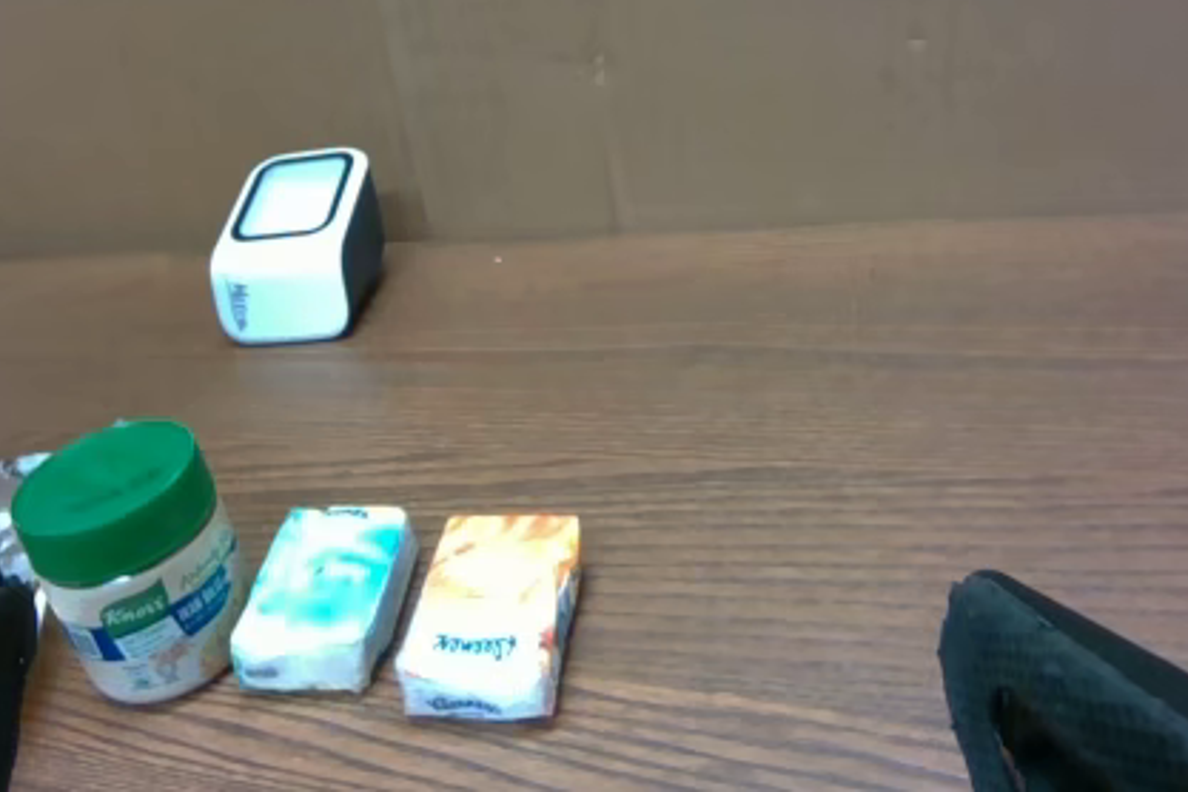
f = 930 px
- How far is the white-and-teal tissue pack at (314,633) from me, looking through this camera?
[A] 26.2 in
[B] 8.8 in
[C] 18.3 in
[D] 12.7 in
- [D]
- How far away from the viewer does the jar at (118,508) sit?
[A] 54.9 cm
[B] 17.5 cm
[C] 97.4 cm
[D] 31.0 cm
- [D]
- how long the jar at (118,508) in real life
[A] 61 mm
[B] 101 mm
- [B]
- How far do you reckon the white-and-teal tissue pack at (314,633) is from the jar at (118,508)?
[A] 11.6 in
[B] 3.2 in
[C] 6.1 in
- [B]
